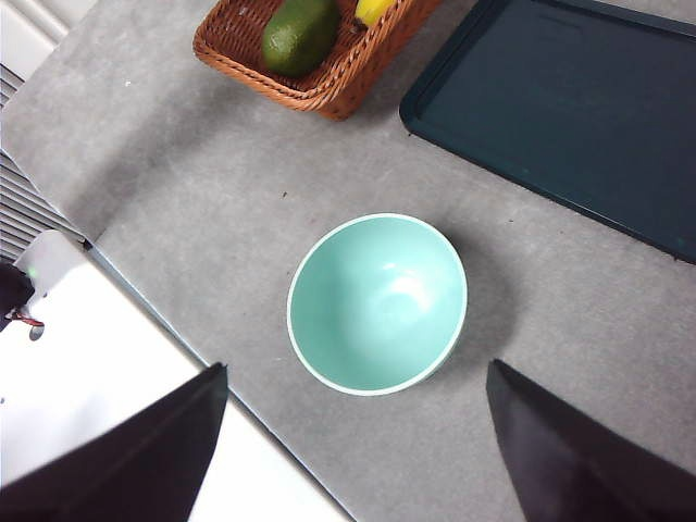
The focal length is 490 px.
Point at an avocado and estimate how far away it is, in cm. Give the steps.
Location: (299, 33)
Edge pixels: (261, 39), (335, 39)
Size in pixels = 335 - 261 = 74 px
True size ≈ 6.8 cm
Distance = focal length * true size / size in pixels = 490 * 6.8 / 74 = 45.0 cm
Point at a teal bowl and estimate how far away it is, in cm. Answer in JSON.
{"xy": [377, 301], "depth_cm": 36.8}
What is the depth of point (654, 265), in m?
0.311
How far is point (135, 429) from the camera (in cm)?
8.8
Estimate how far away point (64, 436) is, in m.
0.423
